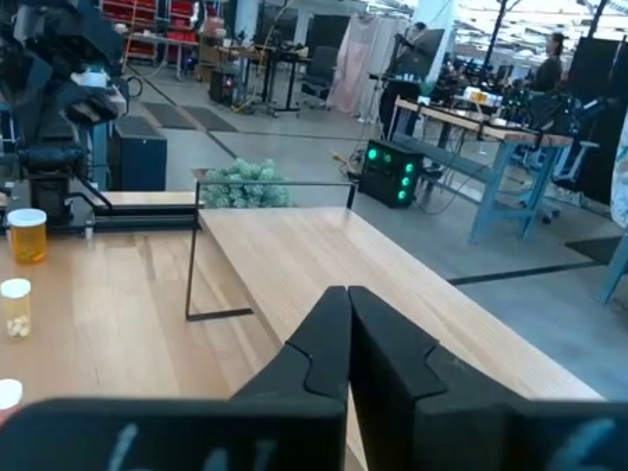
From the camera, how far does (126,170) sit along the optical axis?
2591 millimetres

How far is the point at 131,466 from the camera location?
33 millimetres

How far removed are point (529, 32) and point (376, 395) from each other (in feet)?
18.607

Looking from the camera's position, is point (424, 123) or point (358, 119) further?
point (358, 119)

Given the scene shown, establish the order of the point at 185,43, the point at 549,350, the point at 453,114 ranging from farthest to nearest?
the point at 185,43
the point at 453,114
the point at 549,350

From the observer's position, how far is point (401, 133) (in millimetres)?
4472

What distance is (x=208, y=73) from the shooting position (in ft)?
20.195

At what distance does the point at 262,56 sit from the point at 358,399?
20.445 feet

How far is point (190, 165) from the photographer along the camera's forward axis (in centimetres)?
386.2

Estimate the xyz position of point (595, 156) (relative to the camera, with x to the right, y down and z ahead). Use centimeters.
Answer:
(289.5, -81.0, 465.9)

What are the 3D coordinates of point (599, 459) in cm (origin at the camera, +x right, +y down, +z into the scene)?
(2.2, 1.7, 3.4)

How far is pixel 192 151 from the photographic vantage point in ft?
14.000

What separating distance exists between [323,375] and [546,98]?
14.251 ft

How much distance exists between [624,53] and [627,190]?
134.7 cm

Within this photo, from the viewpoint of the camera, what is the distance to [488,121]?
139.01 inches

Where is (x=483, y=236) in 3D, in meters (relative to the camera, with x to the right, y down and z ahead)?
(1.391, 0.006, 3.702)

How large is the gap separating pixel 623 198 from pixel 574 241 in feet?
1.828

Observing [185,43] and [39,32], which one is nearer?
[39,32]

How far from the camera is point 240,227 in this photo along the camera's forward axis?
1.557ft

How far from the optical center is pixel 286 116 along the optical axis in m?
5.937

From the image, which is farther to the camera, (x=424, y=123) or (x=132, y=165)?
(x=424, y=123)

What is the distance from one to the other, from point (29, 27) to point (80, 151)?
250 millimetres

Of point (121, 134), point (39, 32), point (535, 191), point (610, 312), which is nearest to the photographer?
point (39, 32)
